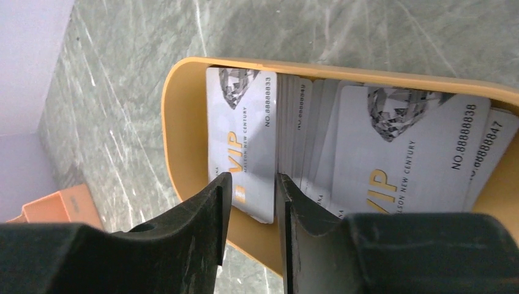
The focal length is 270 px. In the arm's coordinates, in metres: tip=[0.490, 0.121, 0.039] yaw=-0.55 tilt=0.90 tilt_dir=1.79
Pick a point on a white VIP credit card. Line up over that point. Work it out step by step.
White VIP credit card: pixel (242, 91)
Going straight down, the gripper lands at: (257, 177)
Error right in the image ≈ -0.007 m
Error up in the image ≈ 0.048 m
Image right, in the arm's axes = (cos(yaw), sin(yaw)) = (cos(-0.55), sin(-0.55)) = (0.853, -0.523)
Image up, in the arm's axes = (-sin(yaw), cos(yaw)) = (0.523, 0.853)
Move = error right · image right + error up · image up = -0.007 · (0.853, -0.523) + 0.048 · (0.523, 0.853) = (0.019, 0.045) m
Goal = tip + move = (0.490, 0.121) + (0.019, 0.045) = (0.509, 0.166) m
Distance to move = √(0.019² + 0.045²) = 0.049 m
Lined up to begin with (within 0.02 m)? 0.049 ≥ 0.02, so no
